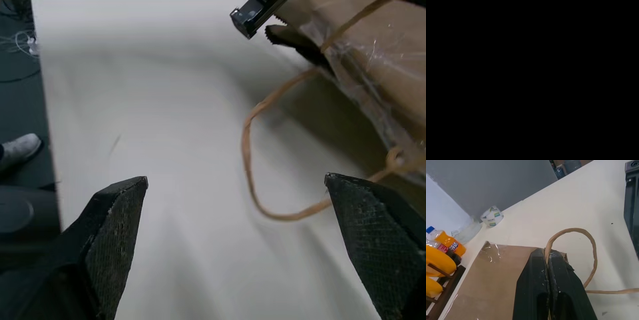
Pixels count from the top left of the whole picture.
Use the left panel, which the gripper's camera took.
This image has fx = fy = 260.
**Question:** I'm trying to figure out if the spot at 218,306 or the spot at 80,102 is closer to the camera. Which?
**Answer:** The spot at 218,306.

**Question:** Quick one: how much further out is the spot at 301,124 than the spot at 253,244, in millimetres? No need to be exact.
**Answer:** 49 mm.

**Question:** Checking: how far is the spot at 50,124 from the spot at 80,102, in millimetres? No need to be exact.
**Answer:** 27 mm.

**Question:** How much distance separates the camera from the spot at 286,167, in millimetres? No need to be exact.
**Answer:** 173 mm.

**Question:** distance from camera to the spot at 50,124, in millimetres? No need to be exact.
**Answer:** 187 mm.

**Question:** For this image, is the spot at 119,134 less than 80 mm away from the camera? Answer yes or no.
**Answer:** No.

